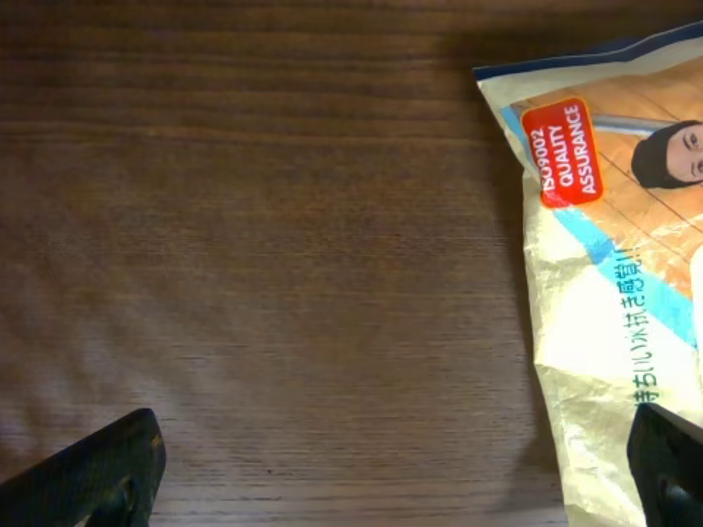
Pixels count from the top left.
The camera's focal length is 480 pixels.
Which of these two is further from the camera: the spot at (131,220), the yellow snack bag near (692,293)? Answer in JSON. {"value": "spot at (131,220)"}
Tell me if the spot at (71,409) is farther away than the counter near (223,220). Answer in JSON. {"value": true}
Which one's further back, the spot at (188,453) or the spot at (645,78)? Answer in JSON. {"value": "spot at (188,453)"}
